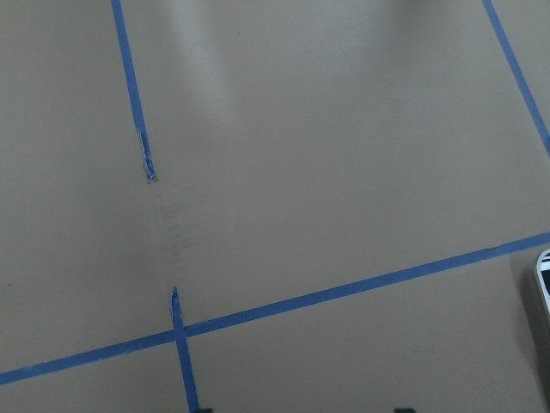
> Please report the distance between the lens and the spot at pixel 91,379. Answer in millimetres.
353 millimetres
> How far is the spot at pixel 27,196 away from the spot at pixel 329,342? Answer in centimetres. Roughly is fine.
32 centimetres
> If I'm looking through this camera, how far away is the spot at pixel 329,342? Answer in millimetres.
363 millimetres
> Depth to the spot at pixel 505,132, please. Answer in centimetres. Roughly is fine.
41 centimetres
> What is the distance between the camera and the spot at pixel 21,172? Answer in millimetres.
393 millimetres
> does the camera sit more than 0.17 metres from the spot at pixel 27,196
yes
